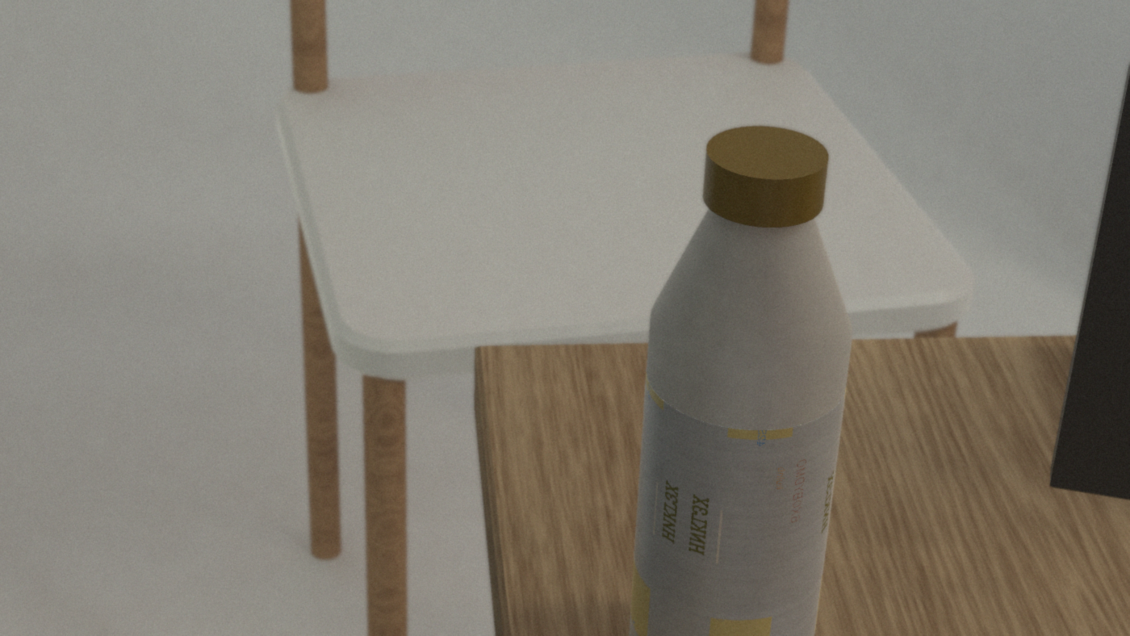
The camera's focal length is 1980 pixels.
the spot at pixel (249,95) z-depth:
2.65 metres
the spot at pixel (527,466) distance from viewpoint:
0.64 metres
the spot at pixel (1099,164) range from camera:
2.56 metres
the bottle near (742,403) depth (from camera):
0.49 metres
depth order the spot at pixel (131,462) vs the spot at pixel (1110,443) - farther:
the spot at pixel (131,462)
